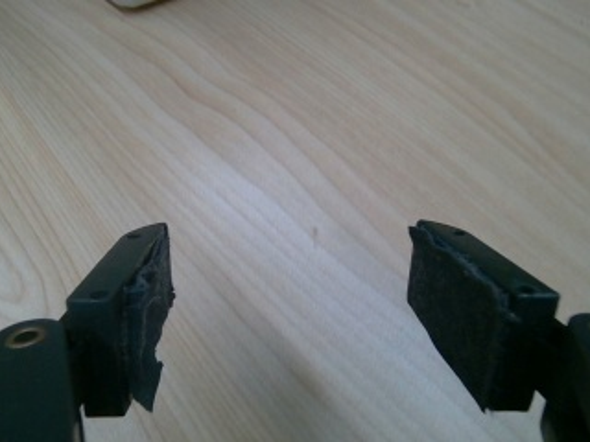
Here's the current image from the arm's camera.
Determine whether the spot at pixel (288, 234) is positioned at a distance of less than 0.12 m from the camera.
no
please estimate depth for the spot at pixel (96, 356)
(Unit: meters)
0.063 m
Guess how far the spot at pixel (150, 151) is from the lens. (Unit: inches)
7.0 in
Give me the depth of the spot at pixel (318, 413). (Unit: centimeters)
13.7 cm
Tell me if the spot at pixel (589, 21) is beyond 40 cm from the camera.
no
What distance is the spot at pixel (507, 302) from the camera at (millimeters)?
70 mm
